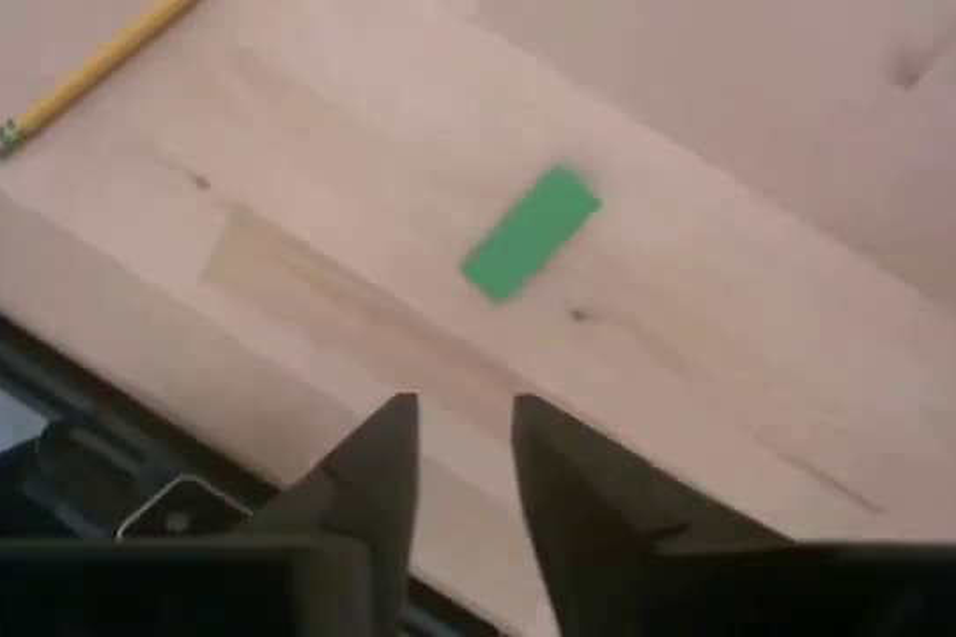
Compute the up-down displacement of the yellow pencil at (89,75) from the gripper's pointing axis in the gripper's frame. [mm] Positive means up.
+66

Where is the yellow pencil at (89,75) left-right relative to the gripper fingers, and how far? [mm] Use signs: + is right.
-133

What distance along the pointing axis separates the jaws from the yellow pencil at (89,75)? [mm]
129

